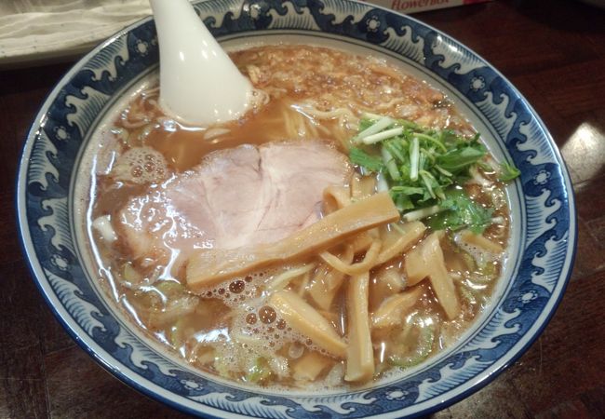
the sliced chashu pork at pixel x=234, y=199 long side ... 4 inches.
